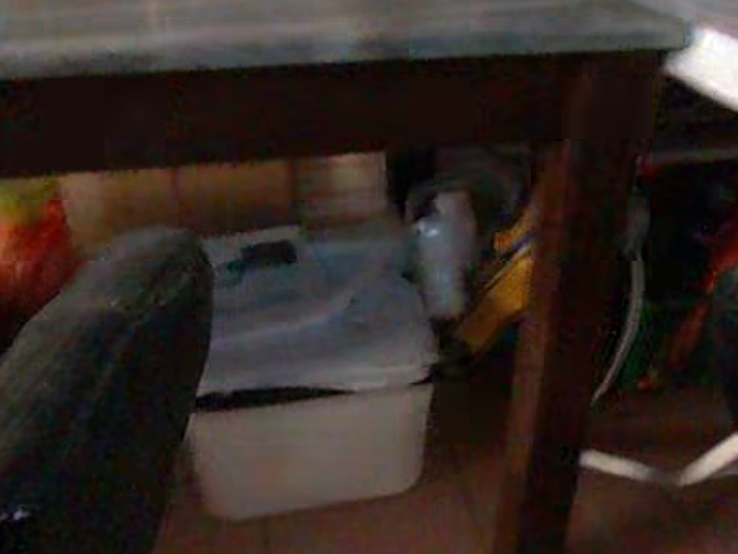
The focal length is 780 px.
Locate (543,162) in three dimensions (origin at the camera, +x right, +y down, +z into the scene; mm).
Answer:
(139, -91, 609)

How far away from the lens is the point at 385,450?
41.12 inches

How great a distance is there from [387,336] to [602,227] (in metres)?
0.419

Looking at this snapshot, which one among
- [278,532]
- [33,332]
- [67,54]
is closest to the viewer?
[33,332]

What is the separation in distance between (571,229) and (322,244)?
0.527 m

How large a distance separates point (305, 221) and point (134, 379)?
3.399 feet

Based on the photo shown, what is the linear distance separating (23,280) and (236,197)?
0.332 m

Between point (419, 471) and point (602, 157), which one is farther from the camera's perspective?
point (419, 471)

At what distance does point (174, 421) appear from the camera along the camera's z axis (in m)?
0.088

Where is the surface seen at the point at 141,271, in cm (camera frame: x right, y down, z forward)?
(-2.4, -0.1, 8.5)

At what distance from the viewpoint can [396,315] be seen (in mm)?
1016

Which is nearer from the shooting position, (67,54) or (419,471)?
(67,54)

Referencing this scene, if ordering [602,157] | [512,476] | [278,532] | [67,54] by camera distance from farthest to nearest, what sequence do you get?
[278,532]
[512,476]
[602,157]
[67,54]

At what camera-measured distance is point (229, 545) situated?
1.043m

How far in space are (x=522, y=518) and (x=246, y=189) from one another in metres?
0.535

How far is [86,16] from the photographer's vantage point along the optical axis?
54.9 centimetres

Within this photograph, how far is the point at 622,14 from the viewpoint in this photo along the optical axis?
1.841 ft

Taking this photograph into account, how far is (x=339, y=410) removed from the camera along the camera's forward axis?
3.205ft

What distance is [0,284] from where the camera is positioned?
1115 millimetres

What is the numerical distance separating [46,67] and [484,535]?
2.679 ft

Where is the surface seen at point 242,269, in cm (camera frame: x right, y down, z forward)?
(-17.1, -1.1, 107.3)

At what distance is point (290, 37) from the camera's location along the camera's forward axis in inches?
19.76

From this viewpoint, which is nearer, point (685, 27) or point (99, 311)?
point (99, 311)
